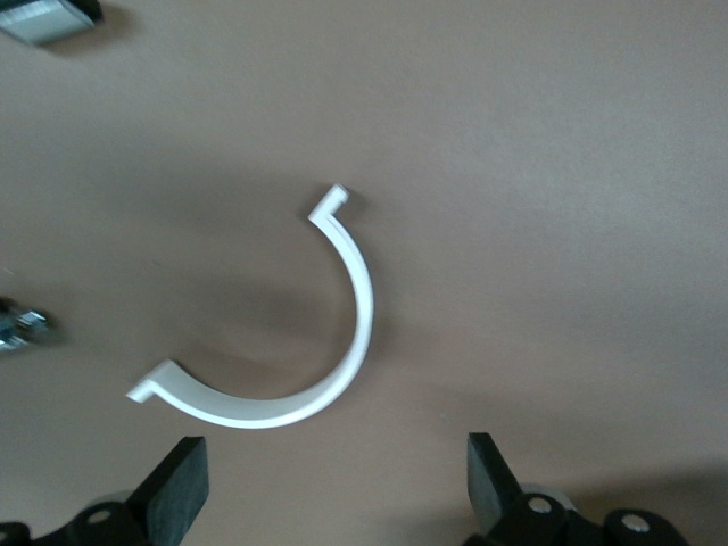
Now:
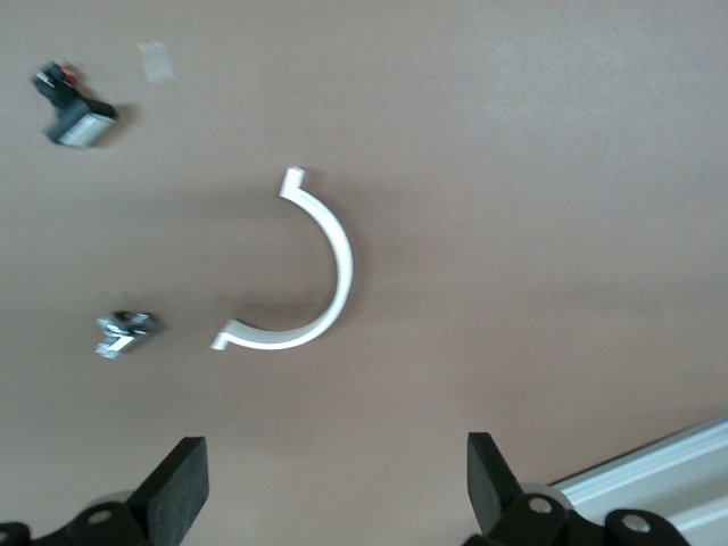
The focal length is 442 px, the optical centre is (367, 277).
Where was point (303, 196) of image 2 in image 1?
[337, 228]
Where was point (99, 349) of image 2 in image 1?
out of view
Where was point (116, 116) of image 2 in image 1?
[100, 19]
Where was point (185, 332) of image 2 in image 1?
[94, 357]
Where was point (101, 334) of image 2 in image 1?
out of view
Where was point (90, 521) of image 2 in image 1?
on the gripper
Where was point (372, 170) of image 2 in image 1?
[441, 223]
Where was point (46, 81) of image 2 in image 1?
out of view
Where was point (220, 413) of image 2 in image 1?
[104, 481]
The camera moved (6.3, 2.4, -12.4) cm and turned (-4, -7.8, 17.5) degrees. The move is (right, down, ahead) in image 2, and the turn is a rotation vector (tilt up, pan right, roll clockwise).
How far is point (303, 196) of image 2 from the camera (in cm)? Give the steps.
Match in image 1: (337, 228)
Lens distortion: small
With the camera's turn undone = (337, 228) rotated by (4, 7.8, -17.5) degrees = (378, 199)
Shift in x = 378 - 303 = 75 px
Pixels from centre = 378 - 367 = 11 px
Depth = (focal length * move right - pixels from centre * move ahead) / shift = (442 * 6.3 - 11 * (-12.4)) / 75 = (2784.6 - (-136.4)) / 75 = 2921 / 75 = 38.9 cm
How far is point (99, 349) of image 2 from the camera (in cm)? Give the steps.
Match in image 1: out of view, so can't triangulate
Depth by eye: about 46.4 cm
